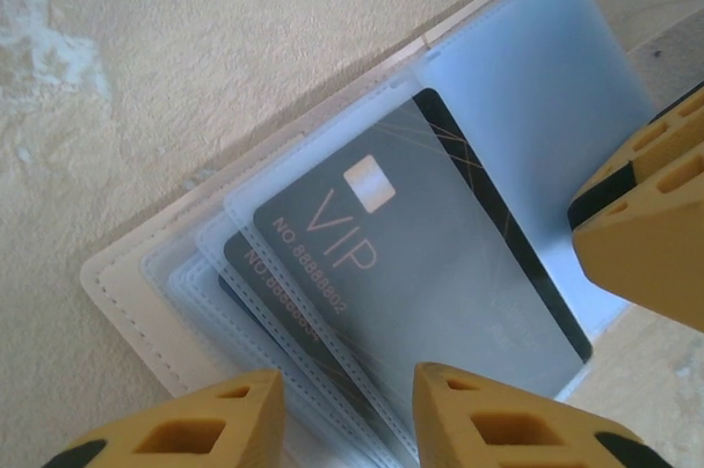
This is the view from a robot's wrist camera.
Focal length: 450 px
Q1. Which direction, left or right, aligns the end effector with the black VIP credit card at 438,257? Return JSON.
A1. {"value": "right"}

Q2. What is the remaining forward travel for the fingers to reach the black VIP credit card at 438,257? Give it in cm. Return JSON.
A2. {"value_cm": 2.6}

